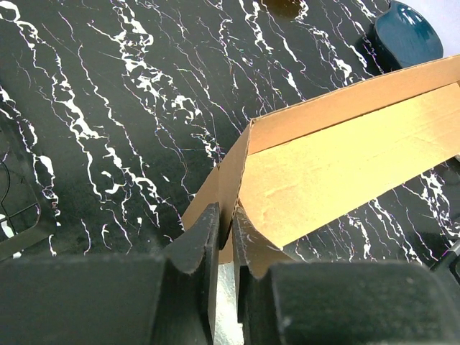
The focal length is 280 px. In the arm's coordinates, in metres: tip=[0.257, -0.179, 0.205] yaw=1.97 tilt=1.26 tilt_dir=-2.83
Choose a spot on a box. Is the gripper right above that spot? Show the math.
Box: at (328, 179)
Where the gripper would land: (182, 252)
Gap right in the image ~ 0.076 m
Gap up in the image ~ 0.033 m
Image right, in the arm's axes = (cos(yaw), sin(yaw)) = (cos(1.97), sin(1.97)) = (-0.389, 0.921)
Image up, in the arm's axes = (-sin(yaw), cos(yaw)) = (-0.921, -0.389)
Move = gap right * image right + gap up * image up = 0.076 * (-0.389, 0.921) + 0.033 * (-0.921, -0.389) = (-0.060, 0.057) m
New position = tip + move = (0.257, -0.179) + (-0.060, 0.057) = (0.197, -0.122) m
Length of the move = sqrt((-0.060)**2 + 0.057**2) = 0.083 m
Lined up (within 0.02 m)? 0.083 >= 0.02, so no
